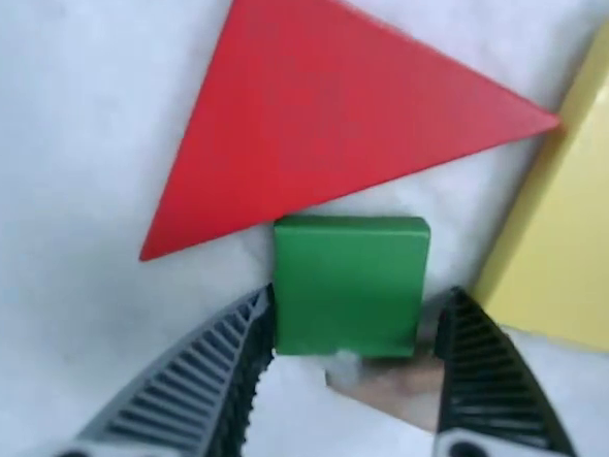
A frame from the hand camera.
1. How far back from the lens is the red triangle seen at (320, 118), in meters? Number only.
0.093
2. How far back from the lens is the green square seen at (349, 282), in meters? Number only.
0.108
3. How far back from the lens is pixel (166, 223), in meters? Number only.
0.103
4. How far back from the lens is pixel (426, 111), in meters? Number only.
0.091
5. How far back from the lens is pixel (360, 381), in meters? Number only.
0.119
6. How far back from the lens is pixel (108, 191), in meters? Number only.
0.107
